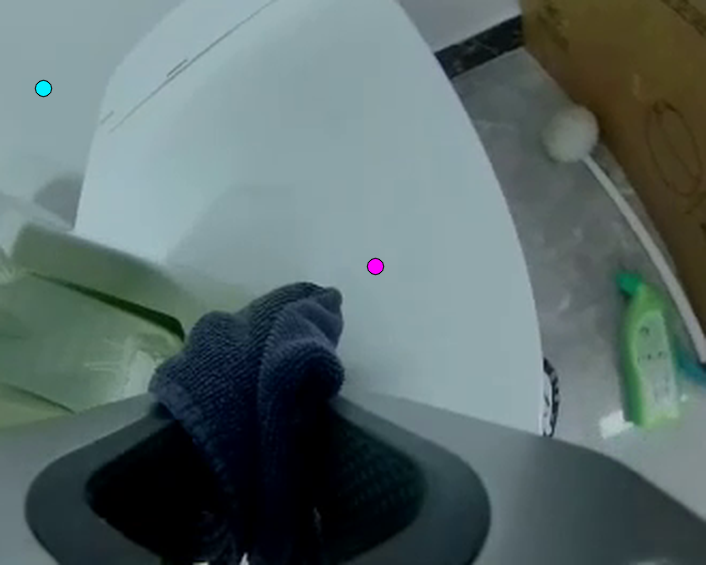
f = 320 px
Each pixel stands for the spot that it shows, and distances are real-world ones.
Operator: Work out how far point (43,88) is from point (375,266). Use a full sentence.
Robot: The straight-line distance between point (43,88) and point (375,266) is 32.3 inches.
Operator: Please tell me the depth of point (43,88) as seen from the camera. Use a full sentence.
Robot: The camera sees point (43,88) at a depth of 16.1 inches.
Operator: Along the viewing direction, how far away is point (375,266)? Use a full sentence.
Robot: Point (375,266) is at a depth of 5.9 inches.
